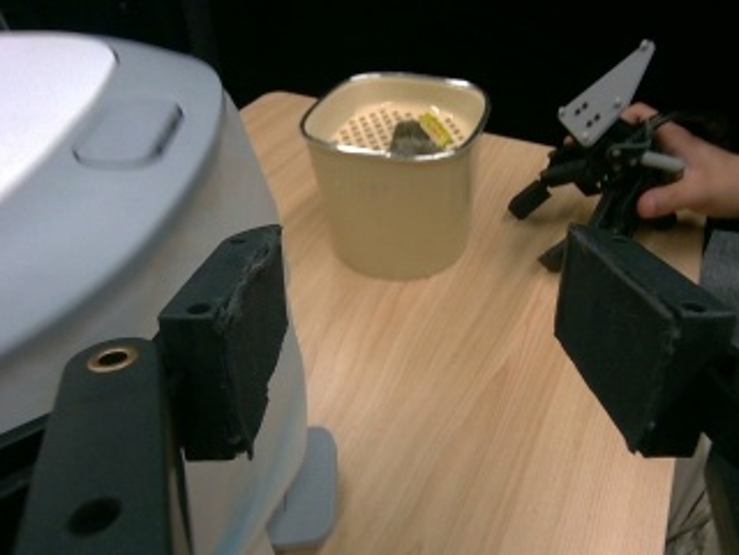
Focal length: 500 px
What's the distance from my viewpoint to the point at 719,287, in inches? 52.3 in
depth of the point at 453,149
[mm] 371 mm
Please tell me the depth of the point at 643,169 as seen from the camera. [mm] 396 mm
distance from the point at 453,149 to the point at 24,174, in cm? 29.4 cm
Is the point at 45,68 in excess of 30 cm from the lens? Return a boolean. false
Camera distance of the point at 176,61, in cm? 18.3 cm
